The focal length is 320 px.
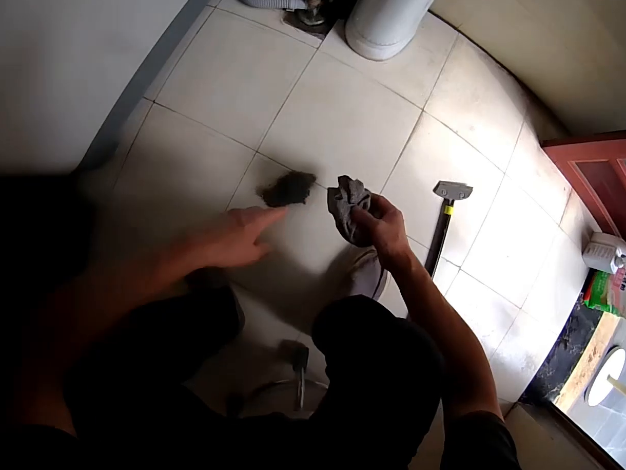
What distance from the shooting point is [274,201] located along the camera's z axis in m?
0.717

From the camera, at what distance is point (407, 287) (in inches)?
19.19

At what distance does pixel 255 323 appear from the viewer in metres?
0.780

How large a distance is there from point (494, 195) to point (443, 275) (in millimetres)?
265

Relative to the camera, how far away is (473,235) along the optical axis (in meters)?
0.770

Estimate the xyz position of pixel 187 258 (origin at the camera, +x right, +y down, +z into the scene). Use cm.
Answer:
(-14.1, 2.7, 33.5)

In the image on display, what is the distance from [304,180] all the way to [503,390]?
991 mm

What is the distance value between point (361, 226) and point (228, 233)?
0.801 feet

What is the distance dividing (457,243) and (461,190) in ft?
0.451

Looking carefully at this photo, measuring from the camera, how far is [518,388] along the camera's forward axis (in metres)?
0.879

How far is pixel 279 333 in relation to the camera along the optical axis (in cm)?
78.7

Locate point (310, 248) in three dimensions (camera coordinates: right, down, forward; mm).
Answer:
(-7, 33, 751)

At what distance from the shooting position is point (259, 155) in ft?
2.325

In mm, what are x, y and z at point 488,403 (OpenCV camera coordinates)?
(234, 219, 323)

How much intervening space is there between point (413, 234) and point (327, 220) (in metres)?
0.223

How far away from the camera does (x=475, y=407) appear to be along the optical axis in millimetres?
314

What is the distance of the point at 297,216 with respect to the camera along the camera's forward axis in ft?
2.421

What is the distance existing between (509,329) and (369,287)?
1.812 feet
